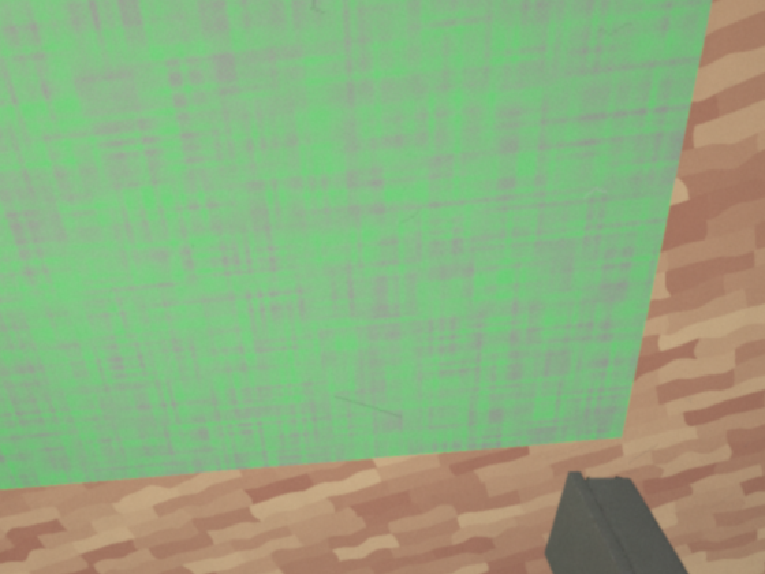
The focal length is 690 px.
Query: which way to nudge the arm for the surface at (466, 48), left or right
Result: Right.
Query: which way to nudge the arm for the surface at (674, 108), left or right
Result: Right.
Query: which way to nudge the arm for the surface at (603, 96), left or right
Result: Right.
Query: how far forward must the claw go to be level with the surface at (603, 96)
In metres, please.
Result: 0.106 m.
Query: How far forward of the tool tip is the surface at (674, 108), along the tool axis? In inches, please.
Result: 4.2 in.
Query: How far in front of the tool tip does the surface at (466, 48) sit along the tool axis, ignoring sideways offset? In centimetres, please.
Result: 10.6 cm.
